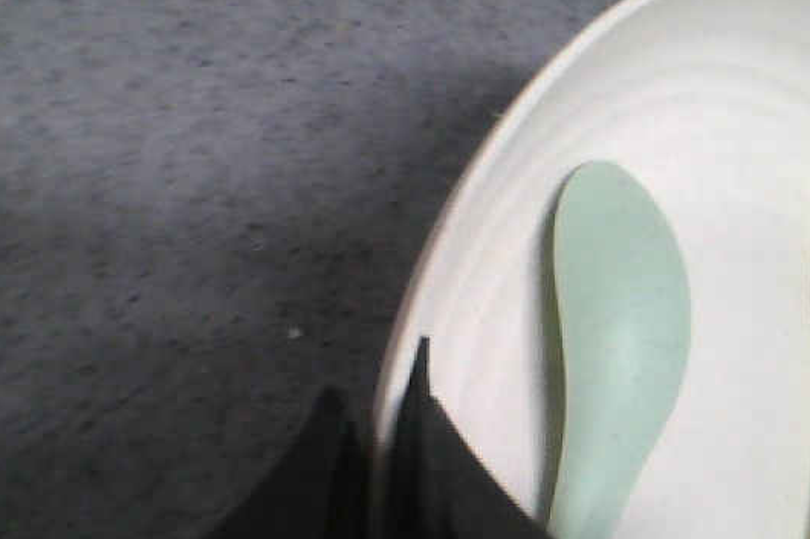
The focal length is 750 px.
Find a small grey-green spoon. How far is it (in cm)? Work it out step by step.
Position in the image: (621, 277)
Edge pixels: (618, 518), (623, 172)
Apparent span = sqrt((623 - 618)^2 + (518 - 172)^2) = 346 px
Real span: about 8.5 cm
Depth = focal length * real span / apparent span = 750 * 8.5 / 346 = 18.4 cm
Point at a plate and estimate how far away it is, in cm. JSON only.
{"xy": [723, 83], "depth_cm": 18.9}
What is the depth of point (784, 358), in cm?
21.0
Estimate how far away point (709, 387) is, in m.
0.200
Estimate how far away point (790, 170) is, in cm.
20.9
